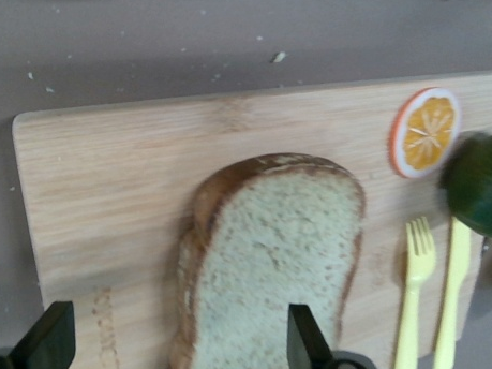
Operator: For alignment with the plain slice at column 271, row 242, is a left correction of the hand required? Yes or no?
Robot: No.
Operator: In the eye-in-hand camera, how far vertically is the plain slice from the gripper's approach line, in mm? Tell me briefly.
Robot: Target offset 13 mm up.
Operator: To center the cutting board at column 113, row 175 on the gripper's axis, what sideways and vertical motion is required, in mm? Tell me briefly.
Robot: Shift 34 mm left and 53 mm up.
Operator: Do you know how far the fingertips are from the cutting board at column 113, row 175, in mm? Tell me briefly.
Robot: Close to 70 mm.
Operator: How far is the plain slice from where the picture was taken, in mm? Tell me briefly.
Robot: 218 mm or so.
